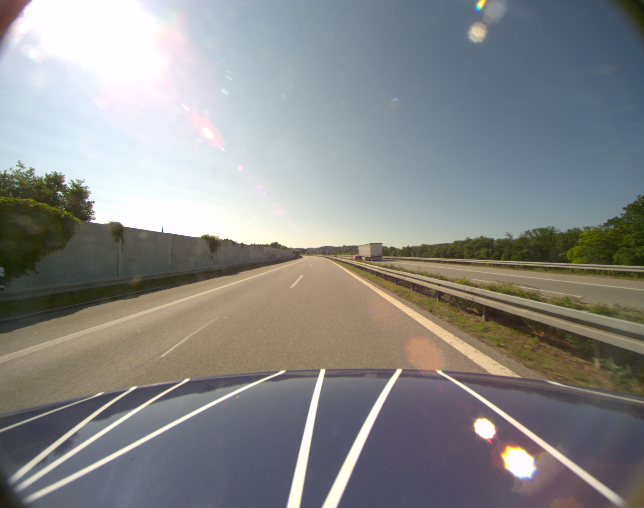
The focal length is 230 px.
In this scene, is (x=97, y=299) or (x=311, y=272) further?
(x=311, y=272)

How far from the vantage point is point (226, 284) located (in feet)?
44.7

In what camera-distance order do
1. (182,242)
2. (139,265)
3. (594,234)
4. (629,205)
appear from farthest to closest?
(594,234) > (629,205) > (182,242) > (139,265)

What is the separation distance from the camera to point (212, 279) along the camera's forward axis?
657 inches

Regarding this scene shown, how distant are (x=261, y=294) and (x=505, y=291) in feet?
37.2

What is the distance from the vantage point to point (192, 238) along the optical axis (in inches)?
748

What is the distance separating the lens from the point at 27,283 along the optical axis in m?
8.21

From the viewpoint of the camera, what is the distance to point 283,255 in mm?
67834

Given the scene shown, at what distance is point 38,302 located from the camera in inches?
293

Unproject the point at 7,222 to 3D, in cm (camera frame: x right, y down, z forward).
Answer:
(-1029, -112, 738)

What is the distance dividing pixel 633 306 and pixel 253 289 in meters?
14.3

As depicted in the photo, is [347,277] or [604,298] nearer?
[604,298]

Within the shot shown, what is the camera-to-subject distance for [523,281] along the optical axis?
1353 centimetres

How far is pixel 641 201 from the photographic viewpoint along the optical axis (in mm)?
56656

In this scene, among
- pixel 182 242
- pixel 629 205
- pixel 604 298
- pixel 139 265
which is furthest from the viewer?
pixel 629 205

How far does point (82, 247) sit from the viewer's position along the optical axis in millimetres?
10136

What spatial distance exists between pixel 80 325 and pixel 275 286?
23.9 ft

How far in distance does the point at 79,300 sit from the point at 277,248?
160 ft

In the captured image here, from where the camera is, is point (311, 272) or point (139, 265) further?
point (311, 272)

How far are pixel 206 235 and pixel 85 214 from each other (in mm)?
7943

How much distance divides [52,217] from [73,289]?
10.6 ft

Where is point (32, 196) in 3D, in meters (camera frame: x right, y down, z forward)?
(-16.87, -3.49, 13.15)

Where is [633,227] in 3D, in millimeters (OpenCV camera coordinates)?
(83223, -7857, 60745)
